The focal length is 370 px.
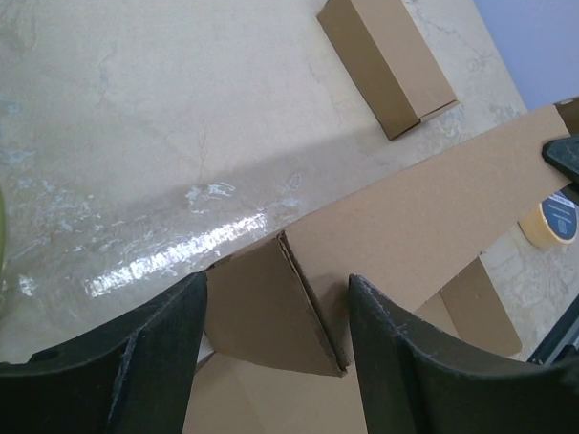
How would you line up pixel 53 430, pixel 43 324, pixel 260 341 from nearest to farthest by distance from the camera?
1. pixel 53 430
2. pixel 260 341
3. pixel 43 324

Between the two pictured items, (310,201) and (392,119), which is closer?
(310,201)

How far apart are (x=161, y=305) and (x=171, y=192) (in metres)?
0.221

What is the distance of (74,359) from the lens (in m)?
0.067

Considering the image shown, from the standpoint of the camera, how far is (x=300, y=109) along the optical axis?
15.90 inches

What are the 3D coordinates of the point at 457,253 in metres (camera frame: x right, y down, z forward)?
(0.084, 0.018, 0.184)

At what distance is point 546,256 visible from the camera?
562 mm

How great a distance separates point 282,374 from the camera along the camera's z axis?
12.26 inches

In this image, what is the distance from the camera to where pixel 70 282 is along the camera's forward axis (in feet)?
0.859

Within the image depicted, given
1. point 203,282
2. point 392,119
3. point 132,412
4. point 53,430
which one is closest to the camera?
point 53,430

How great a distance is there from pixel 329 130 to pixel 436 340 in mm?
357

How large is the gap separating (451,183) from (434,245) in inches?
1.63

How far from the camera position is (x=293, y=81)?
1.345ft

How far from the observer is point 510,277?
1.657ft

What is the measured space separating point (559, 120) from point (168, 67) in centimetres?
32.8

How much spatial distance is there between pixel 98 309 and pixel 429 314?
33.2 cm

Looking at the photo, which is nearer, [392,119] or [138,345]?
[138,345]

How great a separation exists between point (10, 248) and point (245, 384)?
19.4cm

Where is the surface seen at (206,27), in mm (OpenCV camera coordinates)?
(-83, -190, 374)

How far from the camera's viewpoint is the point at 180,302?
4.37 inches

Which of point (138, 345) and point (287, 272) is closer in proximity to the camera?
point (138, 345)

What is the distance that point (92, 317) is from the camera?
26.2 centimetres

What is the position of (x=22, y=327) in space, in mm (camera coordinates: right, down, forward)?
(-174, 72, 243)
